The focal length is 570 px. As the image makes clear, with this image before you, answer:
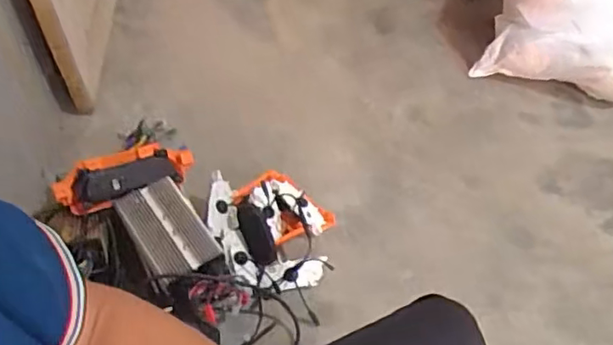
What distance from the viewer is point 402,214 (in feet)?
4.224

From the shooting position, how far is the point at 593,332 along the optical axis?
1.095m

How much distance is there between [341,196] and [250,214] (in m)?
0.291

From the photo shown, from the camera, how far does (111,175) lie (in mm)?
1119

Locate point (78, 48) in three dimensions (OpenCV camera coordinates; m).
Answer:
(-0.542, -0.295, 1.379)

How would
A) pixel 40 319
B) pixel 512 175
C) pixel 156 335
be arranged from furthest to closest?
pixel 512 175
pixel 156 335
pixel 40 319

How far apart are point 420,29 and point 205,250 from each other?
1020 mm

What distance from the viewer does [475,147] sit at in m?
1.377

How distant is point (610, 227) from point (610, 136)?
0.932 feet

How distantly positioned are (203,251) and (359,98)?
736 mm

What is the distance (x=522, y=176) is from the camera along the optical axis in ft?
4.359

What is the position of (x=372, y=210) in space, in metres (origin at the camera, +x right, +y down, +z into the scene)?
(0.153, 0.089, 1.305)

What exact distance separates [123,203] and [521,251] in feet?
2.746

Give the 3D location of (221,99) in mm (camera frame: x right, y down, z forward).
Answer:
(-256, -220, 1719)

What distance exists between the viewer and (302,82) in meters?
1.704

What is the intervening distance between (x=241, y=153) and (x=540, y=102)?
82.5cm

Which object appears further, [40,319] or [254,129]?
[254,129]

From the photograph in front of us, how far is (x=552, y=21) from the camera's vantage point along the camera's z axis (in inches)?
53.85

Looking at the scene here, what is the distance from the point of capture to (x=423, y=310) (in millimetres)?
637

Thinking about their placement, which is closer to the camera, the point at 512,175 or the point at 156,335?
the point at 156,335

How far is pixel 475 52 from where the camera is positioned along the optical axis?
1790mm

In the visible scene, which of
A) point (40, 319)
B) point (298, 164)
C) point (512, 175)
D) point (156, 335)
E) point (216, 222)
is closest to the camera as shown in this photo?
point (40, 319)

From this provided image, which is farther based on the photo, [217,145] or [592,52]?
[217,145]
